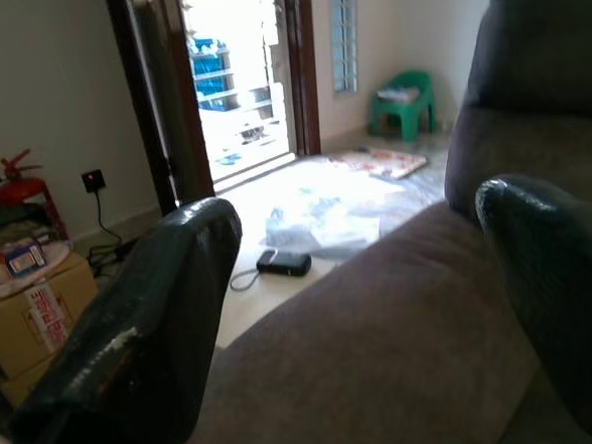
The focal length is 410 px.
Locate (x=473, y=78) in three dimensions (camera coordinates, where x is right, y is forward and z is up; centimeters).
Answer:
(30.5, 67.7, 24.7)

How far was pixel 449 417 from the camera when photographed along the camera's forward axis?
40.7cm

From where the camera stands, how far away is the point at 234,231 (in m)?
0.097

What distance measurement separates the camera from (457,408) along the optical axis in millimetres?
418

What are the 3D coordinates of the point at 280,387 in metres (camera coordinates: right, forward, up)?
(-0.014, 0.385, -0.155)

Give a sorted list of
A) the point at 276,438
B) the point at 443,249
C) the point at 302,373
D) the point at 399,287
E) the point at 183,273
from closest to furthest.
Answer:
the point at 183,273 → the point at 276,438 → the point at 302,373 → the point at 399,287 → the point at 443,249

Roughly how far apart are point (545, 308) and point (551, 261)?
0.010 meters

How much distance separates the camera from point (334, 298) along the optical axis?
499mm

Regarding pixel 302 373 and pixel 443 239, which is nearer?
pixel 302 373

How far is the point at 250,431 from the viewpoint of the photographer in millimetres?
353

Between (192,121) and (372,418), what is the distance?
81.2cm

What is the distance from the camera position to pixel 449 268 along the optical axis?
56.2 centimetres

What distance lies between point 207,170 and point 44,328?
1.691 ft

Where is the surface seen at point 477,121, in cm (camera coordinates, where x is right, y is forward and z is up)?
(30.6, 66.7, 17.0)

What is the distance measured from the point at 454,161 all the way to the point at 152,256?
0.705 meters

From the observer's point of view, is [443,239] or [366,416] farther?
[443,239]

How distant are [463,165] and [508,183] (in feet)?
2.080

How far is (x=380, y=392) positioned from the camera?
1.297 feet

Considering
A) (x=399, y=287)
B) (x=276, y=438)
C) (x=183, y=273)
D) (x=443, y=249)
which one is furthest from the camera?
(x=443, y=249)

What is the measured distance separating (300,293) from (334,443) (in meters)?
0.208

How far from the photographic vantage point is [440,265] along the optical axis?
564mm

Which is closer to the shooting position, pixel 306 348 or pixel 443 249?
pixel 306 348

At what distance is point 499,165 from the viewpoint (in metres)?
0.618
